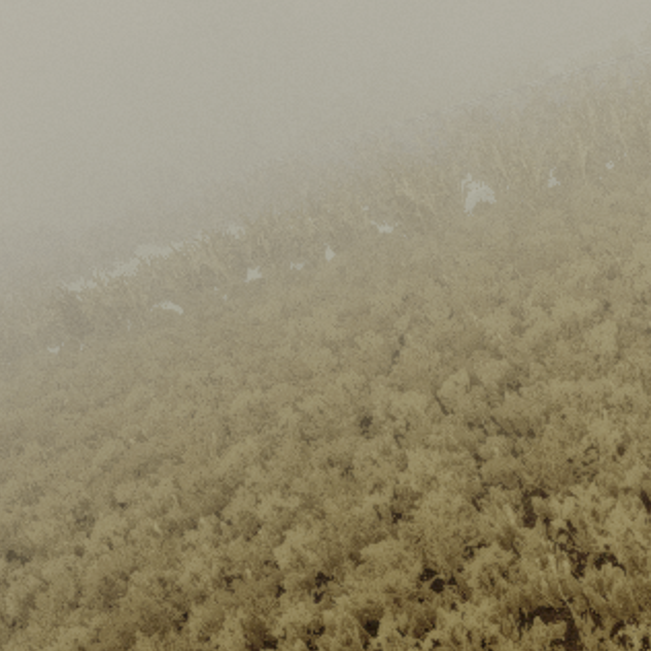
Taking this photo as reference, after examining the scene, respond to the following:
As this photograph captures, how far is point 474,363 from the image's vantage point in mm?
9263

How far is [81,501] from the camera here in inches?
435

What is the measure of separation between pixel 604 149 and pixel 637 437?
12.0 metres

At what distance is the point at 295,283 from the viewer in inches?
714

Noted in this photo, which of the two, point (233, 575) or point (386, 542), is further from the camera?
point (233, 575)

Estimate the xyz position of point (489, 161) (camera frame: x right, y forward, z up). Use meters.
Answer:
(4.69, 18.13, 4.64)

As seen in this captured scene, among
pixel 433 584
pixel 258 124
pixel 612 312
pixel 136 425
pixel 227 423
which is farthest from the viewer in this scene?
pixel 258 124

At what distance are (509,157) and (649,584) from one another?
1365 cm

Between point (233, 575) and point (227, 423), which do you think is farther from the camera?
point (227, 423)

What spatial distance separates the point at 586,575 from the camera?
5106 mm

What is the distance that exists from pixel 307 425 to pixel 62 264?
101 feet

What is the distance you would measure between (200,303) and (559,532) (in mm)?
15262

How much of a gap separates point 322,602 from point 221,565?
152 centimetres

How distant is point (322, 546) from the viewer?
7.07m

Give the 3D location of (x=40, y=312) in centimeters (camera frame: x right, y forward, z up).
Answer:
(-909, 2401, 44)

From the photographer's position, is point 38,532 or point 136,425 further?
point 136,425

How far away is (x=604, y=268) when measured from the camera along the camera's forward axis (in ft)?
33.5

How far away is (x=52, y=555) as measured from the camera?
9.57m

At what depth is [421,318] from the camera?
12.0 metres

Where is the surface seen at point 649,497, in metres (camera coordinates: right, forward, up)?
(3.04, 5.71, -1.62)

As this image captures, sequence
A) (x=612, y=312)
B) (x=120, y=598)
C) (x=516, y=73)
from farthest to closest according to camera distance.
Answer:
(x=516, y=73), (x=612, y=312), (x=120, y=598)

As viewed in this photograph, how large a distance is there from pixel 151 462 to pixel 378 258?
7.78 meters
